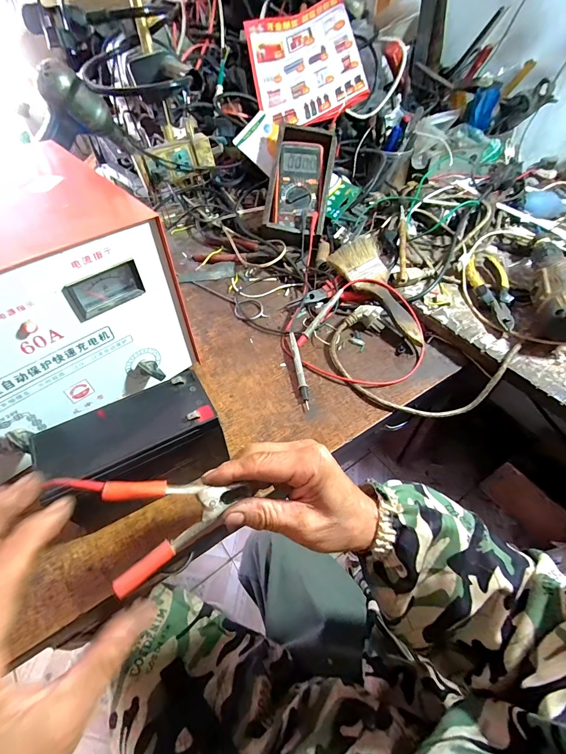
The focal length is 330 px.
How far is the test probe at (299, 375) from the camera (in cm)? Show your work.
Edges: (292, 331), (307, 410)
Actual size across the line of sight ≈ 10.9 cm
Size in the image = sqrt((307 - 292)^2 + (410 - 331)^2) = 80 px
Distance from the camera = focal length * actual size / size in the image = 330 * 10.9 / 80 = 45.0 cm
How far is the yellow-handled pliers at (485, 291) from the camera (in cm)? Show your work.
Edges: (468, 260), (514, 326)
Actual size across the line of sight ≈ 12.0 cm
Size in the image = sqrt((514 - 468)^2 + (326 - 260)^2) = 80 px
Distance from the camera = focal length * actual size / size in the image = 330 * 12.0 / 80 = 49.5 cm
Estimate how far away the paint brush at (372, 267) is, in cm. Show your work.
Edges: (331, 254), (423, 343)
Actual size across the line of sight ≈ 19.6 cm
Size in the image = sqrt((423 - 331)^2 + (343 - 254)^2) = 128 px
Distance from the camera = focal length * actual size / size in the image = 330 * 19.6 / 128 = 50.5 cm
